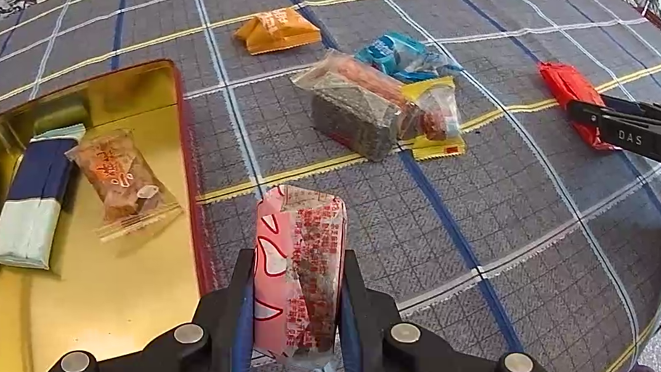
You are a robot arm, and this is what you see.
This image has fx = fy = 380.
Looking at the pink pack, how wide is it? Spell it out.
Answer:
one inch
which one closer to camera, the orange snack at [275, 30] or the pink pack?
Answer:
the pink pack
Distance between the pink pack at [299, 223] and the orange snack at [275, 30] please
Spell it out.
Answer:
ten inches
